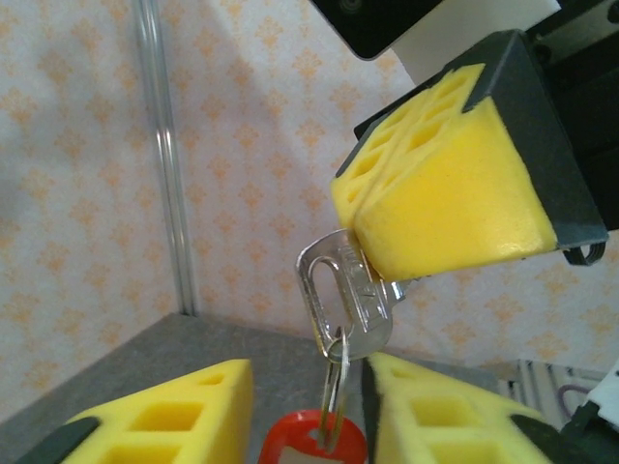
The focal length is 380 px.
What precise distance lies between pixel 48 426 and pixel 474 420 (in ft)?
2.286

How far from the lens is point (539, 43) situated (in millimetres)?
113

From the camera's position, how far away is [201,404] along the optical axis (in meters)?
0.069

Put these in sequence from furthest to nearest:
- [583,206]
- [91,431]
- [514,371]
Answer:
[514,371]
[583,206]
[91,431]

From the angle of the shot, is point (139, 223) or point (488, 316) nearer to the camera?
point (488, 316)

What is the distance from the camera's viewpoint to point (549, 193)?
3.12 inches

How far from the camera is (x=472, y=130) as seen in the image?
0.073 meters

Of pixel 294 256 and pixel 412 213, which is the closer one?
pixel 412 213

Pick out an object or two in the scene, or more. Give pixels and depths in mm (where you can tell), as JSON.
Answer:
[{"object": "key", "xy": [338, 290]}, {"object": "aluminium frame post", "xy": [170, 193], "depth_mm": 856}]

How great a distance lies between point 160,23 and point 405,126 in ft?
2.792

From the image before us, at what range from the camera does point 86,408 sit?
1.968 ft

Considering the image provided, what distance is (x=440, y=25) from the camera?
0.436ft

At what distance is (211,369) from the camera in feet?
0.274

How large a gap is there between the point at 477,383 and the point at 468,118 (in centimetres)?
66.4

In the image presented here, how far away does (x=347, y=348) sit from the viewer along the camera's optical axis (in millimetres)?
75

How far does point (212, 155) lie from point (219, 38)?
0.751ft

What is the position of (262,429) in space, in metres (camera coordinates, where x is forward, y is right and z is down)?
(0.543, -0.061, 0.283)

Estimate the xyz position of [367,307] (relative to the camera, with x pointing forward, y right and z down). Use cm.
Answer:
(7.7, 1.3, 1.5)
